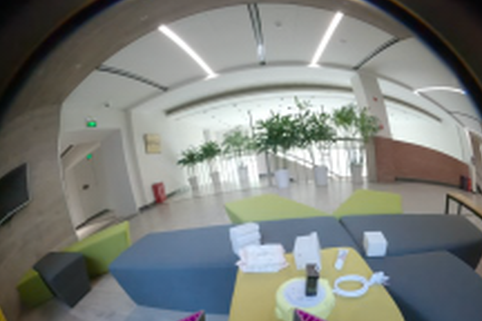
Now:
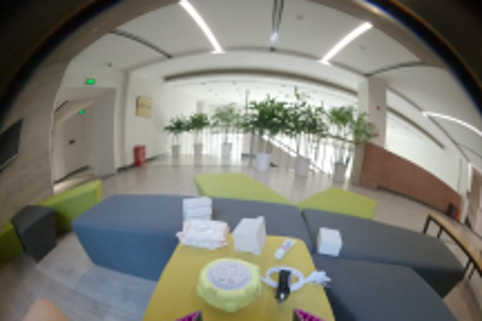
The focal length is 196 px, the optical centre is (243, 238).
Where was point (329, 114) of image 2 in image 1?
[333, 117]
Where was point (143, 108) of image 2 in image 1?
[152, 144]
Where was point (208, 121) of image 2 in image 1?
[219, 148]
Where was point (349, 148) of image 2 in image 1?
[359, 147]
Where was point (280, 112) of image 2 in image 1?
[287, 126]
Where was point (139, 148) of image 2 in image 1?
[157, 185]
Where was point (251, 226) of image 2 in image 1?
[308, 243]
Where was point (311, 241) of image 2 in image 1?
[358, 247]
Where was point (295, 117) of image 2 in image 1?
[303, 127]
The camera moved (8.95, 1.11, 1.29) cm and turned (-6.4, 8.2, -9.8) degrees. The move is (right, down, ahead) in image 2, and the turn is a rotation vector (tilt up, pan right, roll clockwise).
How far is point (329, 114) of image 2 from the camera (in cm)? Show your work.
Match in image 1: (333, 117)
Lens distortion: too large to triangulate
Depth by eye ≈ 326.2 cm
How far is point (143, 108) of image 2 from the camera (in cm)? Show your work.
Match in image 1: (152, 144)
Lens distortion: too large to triangulate
Depth by eye ≈ 399.2 cm
